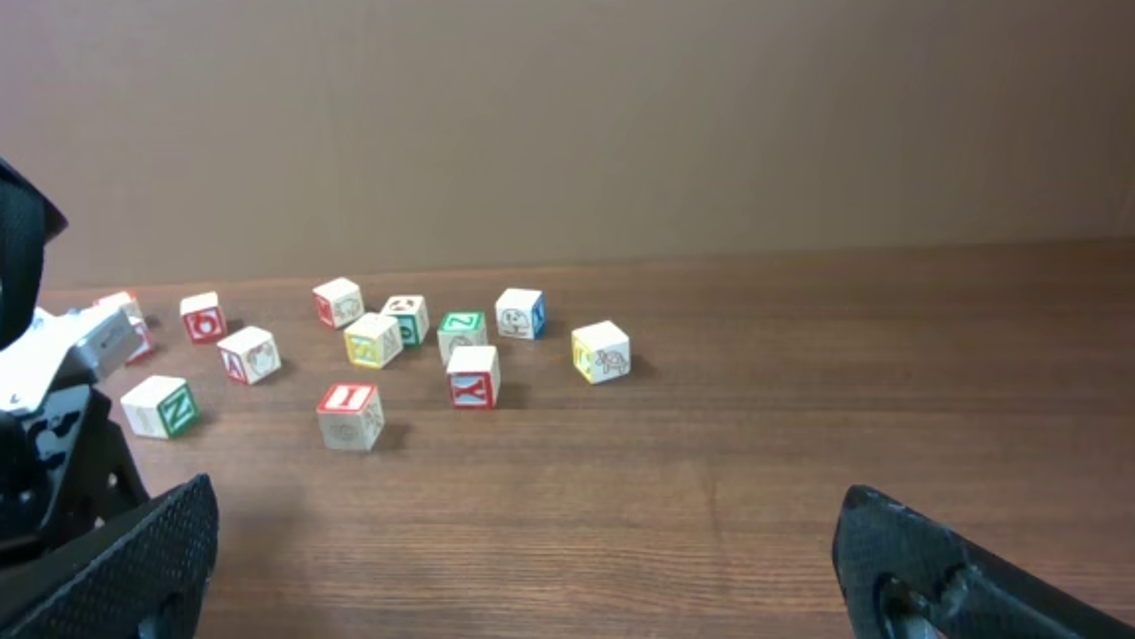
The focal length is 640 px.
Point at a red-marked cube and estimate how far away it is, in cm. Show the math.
Location: (200, 305)
Edge pixels: (196, 296), (211, 341)
Apparent span = √((211 − 196)² + (341 − 296)²) = 47 px
Physical span ≈ 4.1 cm
Depth = focal length × physical span ÷ apparent span = 640 × 4.1 ÷ 47 = 55.8 cm
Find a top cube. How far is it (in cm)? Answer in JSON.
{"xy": [521, 303], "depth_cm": 50.2}
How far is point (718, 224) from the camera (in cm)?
61.6
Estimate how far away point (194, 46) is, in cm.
57.2
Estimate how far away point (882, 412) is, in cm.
39.3
